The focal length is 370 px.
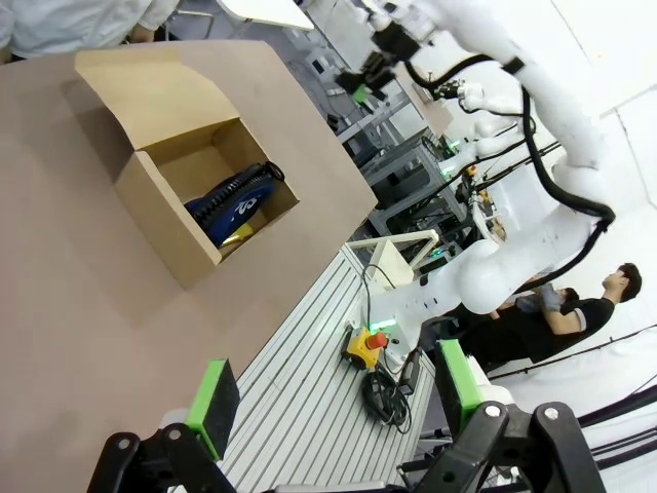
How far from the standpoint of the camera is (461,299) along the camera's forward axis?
85.0 centimetres

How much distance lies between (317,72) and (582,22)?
291.7 cm

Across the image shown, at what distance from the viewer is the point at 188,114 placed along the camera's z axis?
50.4 cm

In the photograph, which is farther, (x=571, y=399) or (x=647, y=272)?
(x=647, y=272)

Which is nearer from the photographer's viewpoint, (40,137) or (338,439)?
(40,137)

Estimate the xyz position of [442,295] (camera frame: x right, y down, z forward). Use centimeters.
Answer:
(27.9, 10.8, 88.7)

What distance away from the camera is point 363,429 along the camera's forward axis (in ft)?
2.739

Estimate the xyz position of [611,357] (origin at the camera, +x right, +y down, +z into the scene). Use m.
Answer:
(2.154, 0.814, 2.182)

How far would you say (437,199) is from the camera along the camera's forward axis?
262.8 centimetres

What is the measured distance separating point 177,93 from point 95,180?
0.607 feet

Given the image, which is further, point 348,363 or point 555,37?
point 555,37

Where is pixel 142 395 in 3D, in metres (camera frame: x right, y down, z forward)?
(-0.222, 0.170, 0.376)

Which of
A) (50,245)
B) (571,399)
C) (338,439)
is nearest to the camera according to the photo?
(50,245)

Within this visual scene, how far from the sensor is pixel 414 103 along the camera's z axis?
6.979 feet

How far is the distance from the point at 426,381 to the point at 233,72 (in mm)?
1049

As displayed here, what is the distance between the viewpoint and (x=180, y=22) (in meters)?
2.031

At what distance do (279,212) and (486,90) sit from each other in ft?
12.399

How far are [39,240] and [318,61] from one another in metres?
3.594

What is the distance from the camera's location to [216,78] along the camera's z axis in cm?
71.9

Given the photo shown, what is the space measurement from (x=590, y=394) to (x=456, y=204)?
67.42 inches

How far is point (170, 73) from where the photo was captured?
0.528 metres

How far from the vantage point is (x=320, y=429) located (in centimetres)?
73.3

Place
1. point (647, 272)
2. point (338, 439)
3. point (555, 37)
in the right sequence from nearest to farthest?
point (338, 439) < point (647, 272) < point (555, 37)
